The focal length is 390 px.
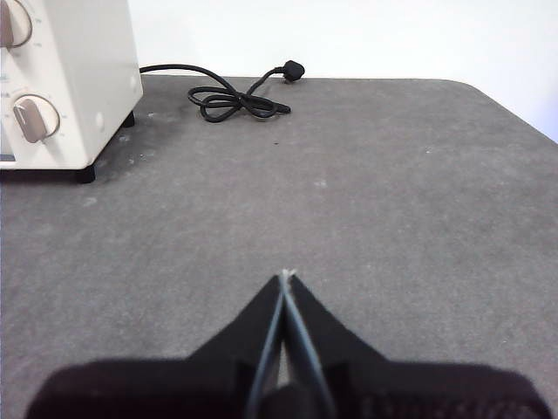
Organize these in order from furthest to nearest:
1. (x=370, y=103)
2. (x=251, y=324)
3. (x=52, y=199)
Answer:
1. (x=370, y=103)
2. (x=52, y=199)
3. (x=251, y=324)

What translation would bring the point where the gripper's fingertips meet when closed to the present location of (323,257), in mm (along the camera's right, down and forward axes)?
(30, 14, 184)

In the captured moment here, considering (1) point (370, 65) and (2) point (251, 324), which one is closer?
(2) point (251, 324)

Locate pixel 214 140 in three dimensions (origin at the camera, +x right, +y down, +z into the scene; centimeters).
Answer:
(-9.0, -8.4, 49.1)

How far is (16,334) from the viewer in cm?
24.3

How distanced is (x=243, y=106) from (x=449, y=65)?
0.43m

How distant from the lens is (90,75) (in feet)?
1.20

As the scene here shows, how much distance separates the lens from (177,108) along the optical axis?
0.57 m

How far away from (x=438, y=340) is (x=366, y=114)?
1.310ft

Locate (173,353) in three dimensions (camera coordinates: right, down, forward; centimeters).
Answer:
(-6.8, 8.8, 23.8)

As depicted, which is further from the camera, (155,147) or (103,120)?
(155,147)

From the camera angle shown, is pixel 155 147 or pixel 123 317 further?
pixel 155 147

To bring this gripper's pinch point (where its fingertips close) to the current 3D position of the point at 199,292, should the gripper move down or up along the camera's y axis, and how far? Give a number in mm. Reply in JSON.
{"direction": "down", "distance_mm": 34}

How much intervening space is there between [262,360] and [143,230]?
10.98 inches

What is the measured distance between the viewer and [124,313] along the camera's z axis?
0.856ft

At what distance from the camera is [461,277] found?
1.004 feet

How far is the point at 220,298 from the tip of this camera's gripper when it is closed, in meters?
0.15

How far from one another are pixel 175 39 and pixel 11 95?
415 mm

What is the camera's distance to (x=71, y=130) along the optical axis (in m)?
0.34

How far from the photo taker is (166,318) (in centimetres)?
26.0

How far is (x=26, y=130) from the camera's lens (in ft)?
1.05

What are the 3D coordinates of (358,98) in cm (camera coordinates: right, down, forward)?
(12.0, -18.1, 64.9)

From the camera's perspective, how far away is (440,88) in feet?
2.33

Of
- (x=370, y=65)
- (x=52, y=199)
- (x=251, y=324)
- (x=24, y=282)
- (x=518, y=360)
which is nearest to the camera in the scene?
(x=251, y=324)

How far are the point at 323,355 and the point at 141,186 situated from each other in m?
0.35

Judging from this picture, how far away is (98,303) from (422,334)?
217 millimetres

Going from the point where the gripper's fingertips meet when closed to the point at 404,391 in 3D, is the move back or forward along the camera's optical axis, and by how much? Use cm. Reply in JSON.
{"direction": "back", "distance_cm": 8.1}
